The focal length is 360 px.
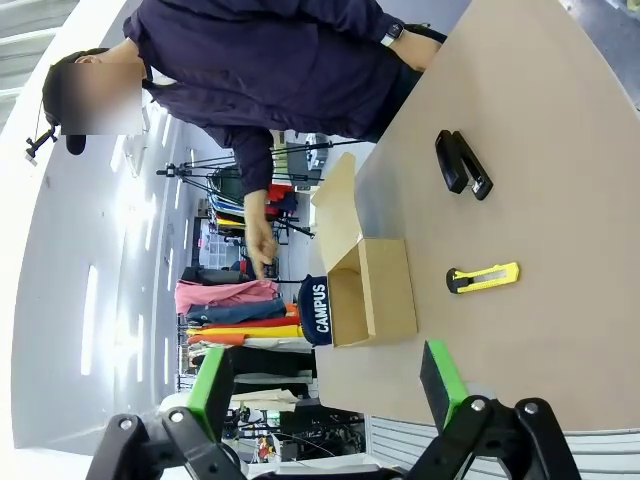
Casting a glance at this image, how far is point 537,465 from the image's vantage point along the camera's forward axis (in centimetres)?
7.2

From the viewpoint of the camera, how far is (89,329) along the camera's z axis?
311.6 cm

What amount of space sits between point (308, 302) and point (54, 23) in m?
3.652

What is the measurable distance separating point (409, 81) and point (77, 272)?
3369 millimetres

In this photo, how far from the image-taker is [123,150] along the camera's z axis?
4.206 metres

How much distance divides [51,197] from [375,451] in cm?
289.5

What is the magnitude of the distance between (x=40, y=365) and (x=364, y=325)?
260.4 cm

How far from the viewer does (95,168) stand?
128.93 inches

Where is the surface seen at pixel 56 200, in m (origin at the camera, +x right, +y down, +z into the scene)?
(-2.201, -0.380, 2.434)

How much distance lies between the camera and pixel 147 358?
5.495 m

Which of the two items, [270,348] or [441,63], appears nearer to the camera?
[441,63]

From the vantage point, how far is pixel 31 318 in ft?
6.502

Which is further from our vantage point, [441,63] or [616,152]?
[441,63]

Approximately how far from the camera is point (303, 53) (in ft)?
2.190

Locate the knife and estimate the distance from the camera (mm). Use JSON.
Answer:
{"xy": [483, 279], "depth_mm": 453}

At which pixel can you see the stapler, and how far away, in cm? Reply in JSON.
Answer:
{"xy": [462, 166], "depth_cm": 44.4}

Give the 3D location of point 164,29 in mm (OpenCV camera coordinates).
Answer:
(-313, -433, 586)

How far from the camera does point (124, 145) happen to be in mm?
4206
